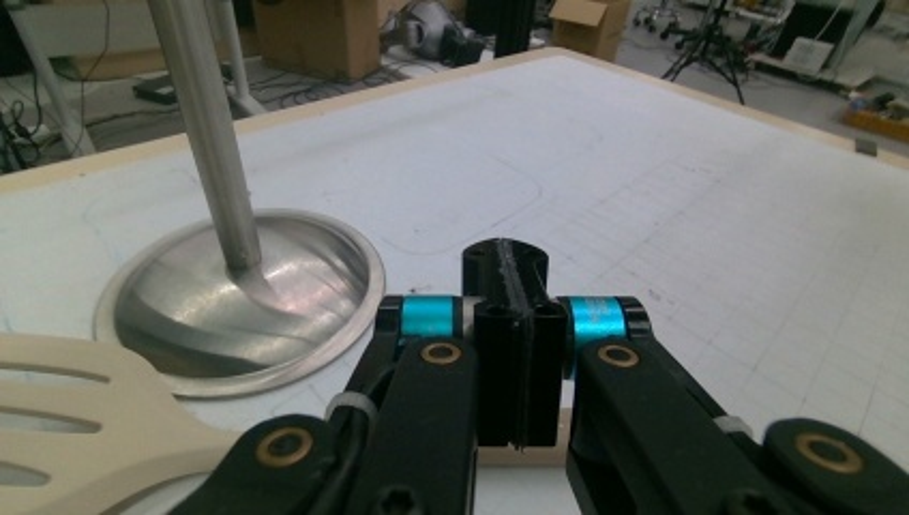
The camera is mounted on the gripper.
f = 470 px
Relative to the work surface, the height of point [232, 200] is 6 cm.
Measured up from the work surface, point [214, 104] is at 11 cm.
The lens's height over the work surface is 19 cm.
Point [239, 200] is 6 cm above the work surface.
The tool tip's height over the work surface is 11 cm.
